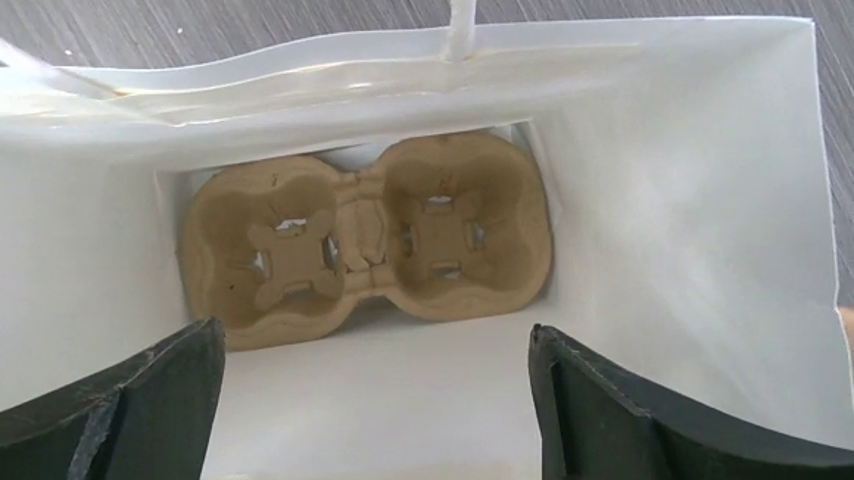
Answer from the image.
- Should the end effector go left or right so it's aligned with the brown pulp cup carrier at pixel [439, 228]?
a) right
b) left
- a
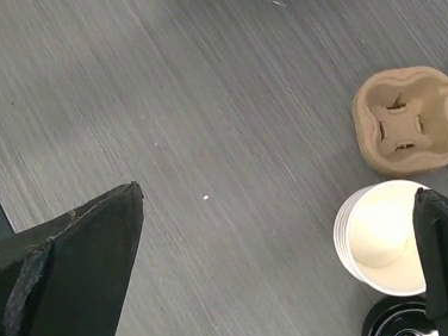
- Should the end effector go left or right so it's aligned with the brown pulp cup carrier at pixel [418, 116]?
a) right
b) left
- a
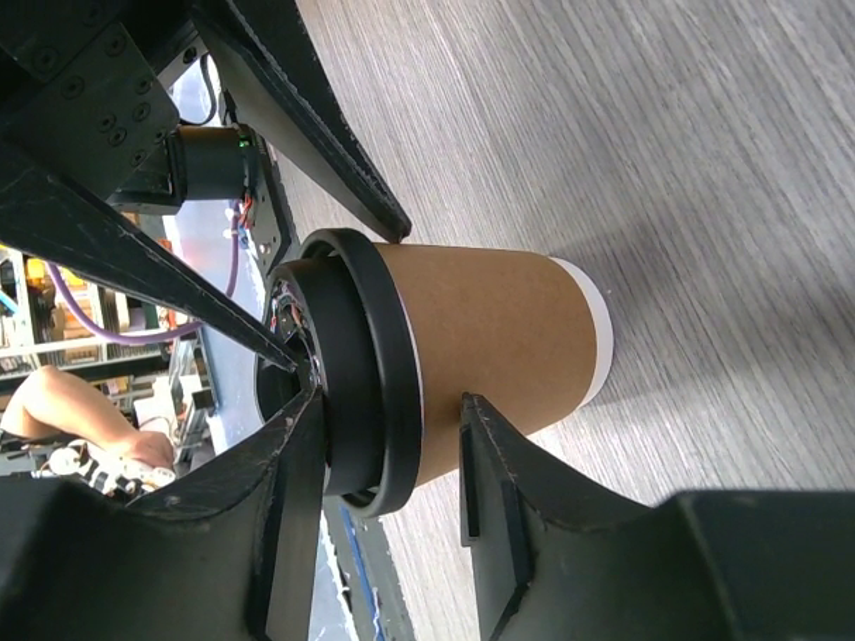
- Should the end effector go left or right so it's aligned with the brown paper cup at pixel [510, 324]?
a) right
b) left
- a
